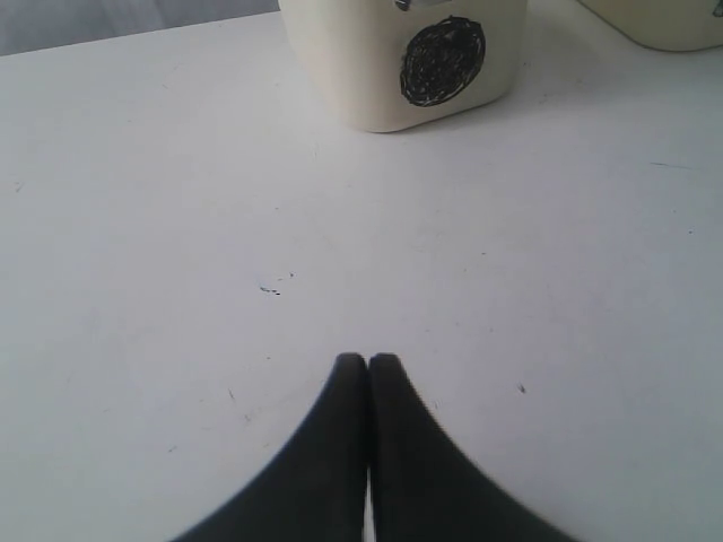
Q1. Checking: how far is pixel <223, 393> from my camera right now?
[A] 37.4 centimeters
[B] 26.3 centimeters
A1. [B]

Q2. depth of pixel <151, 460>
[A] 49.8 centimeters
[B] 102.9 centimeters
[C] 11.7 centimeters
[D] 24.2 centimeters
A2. [D]

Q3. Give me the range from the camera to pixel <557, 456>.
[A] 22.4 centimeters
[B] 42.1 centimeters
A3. [A]

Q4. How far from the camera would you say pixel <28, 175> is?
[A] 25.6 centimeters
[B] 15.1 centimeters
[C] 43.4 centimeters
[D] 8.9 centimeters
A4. [C]

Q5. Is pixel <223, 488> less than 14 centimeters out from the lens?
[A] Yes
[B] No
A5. [B]

